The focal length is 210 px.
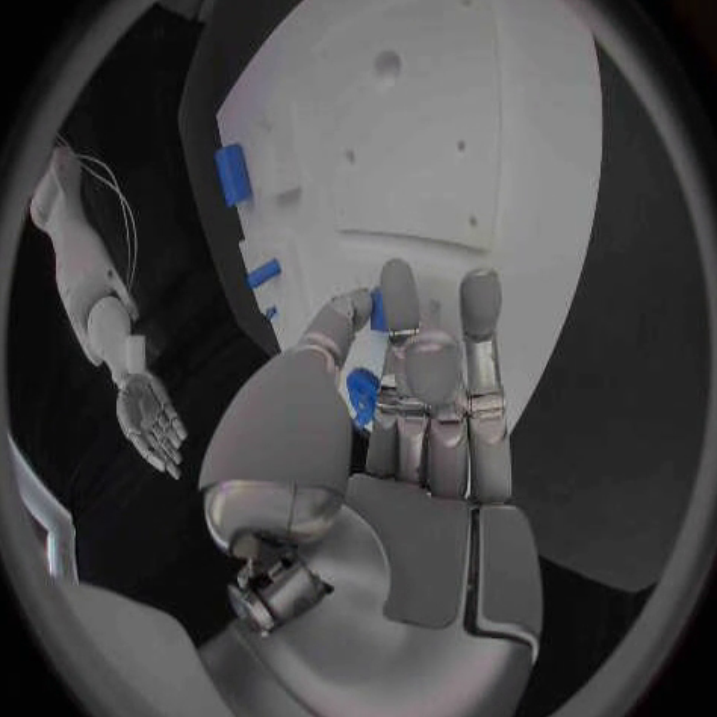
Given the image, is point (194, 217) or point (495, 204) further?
point (194, 217)

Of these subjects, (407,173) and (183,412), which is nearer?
(407,173)

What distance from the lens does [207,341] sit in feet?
3.42

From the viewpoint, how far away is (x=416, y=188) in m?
0.10

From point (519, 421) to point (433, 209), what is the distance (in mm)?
139

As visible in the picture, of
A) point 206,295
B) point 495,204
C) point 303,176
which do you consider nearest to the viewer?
point 495,204

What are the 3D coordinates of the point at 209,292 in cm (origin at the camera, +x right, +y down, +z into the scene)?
(-83.4, -29.4, 95.1)

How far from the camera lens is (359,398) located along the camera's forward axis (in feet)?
0.74

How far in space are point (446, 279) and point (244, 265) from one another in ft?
1.16

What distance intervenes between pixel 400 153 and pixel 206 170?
423mm

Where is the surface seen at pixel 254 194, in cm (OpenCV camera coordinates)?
(-12.6, -15.9, 20.0)

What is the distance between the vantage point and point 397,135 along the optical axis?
88 millimetres

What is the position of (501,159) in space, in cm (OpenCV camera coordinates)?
(7.0, -7.9, 6.8)

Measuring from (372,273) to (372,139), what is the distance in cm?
7.5

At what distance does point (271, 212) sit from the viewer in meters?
0.20

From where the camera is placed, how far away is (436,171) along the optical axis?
0.283 feet

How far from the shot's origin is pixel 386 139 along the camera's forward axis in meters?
0.09

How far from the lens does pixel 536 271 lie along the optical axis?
0.08 metres

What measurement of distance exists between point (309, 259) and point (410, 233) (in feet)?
0.38

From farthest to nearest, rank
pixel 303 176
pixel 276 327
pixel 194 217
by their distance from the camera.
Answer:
pixel 194 217
pixel 276 327
pixel 303 176

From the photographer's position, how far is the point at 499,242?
89 mm

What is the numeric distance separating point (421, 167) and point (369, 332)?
0.386ft

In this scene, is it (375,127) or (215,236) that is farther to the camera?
(215,236)
